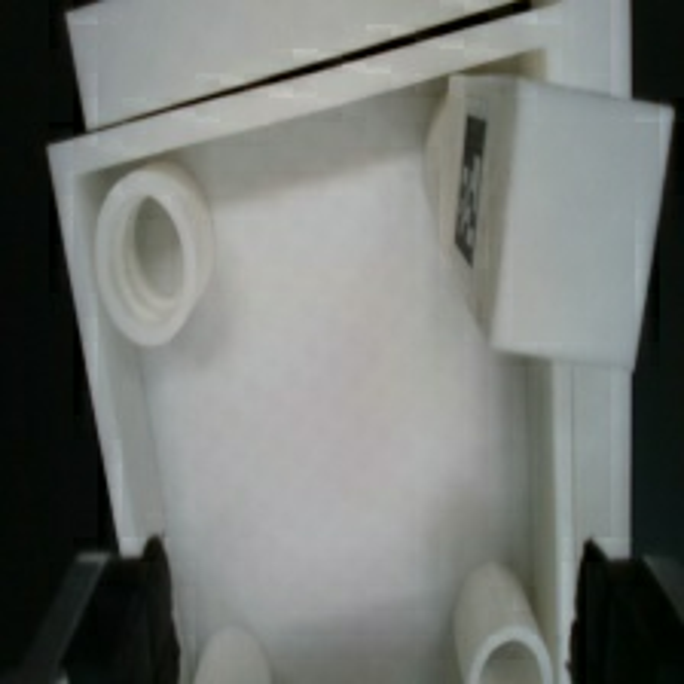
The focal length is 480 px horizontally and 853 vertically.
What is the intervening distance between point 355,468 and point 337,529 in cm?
1.8

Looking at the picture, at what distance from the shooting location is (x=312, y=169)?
0.184 meters

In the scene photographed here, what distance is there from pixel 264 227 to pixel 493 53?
8.9 cm

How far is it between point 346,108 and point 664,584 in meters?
0.137

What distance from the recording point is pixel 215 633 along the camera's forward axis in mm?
214

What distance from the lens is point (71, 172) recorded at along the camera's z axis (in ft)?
0.521

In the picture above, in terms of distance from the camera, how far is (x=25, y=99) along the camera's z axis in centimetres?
17.9

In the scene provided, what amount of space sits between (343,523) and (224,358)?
6.4cm

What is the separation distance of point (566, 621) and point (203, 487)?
5.85 inches

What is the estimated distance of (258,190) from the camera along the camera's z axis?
0.606 ft

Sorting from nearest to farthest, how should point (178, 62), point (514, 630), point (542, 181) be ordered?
point (542, 181) → point (178, 62) → point (514, 630)

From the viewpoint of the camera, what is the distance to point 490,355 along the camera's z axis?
0.196 m

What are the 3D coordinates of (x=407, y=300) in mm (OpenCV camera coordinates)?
(24, -8, 192)

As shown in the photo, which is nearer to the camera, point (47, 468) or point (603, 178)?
point (603, 178)

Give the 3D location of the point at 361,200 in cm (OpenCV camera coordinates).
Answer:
(0.6, -3.0, 18.6)

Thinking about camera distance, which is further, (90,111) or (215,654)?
(215,654)

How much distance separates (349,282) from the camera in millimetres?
191

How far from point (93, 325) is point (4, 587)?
101 millimetres

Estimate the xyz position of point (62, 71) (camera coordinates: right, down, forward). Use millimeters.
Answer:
(-104, -55, 177)

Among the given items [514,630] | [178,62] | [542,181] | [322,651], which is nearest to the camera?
[542,181]

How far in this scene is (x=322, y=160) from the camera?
7.21 inches

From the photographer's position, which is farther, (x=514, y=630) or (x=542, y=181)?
(x=514, y=630)

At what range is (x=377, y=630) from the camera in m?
0.216
